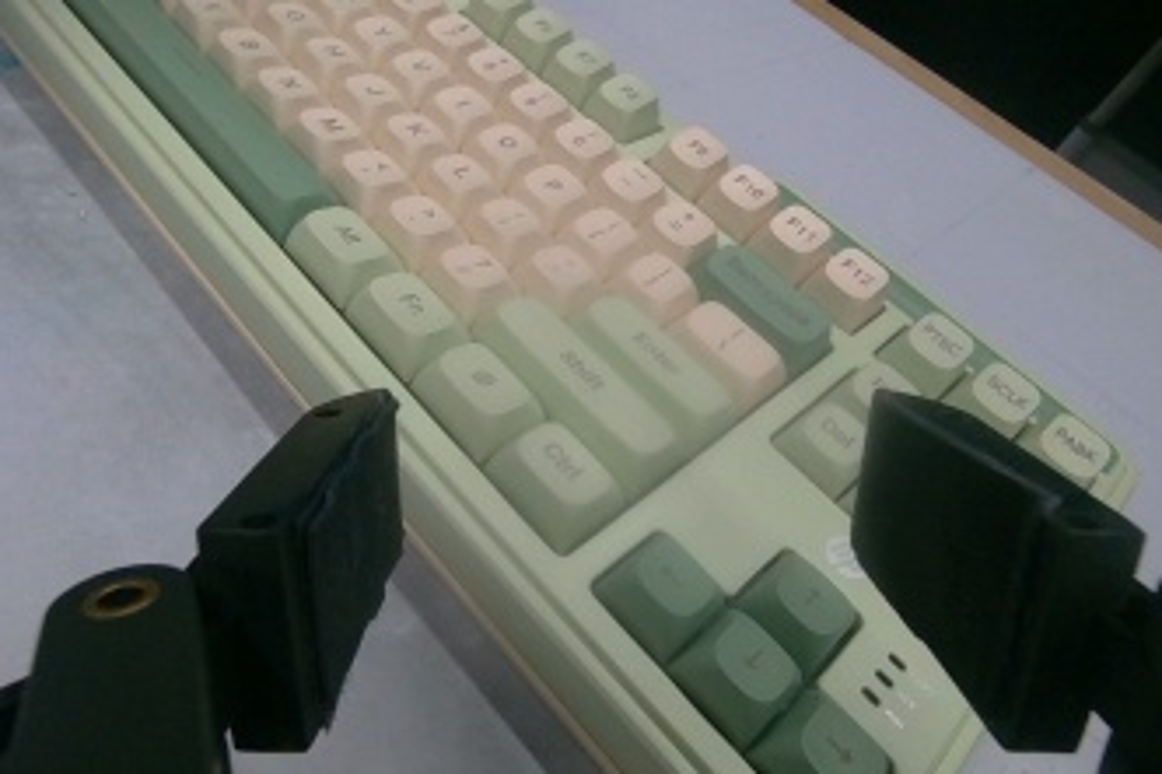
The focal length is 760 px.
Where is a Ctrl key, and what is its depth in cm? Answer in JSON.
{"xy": [551, 481], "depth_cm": 14.0}
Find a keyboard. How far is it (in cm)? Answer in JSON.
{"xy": [474, 239], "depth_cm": 18.1}
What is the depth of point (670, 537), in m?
0.142
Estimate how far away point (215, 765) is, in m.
0.051
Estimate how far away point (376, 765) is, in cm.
12.9
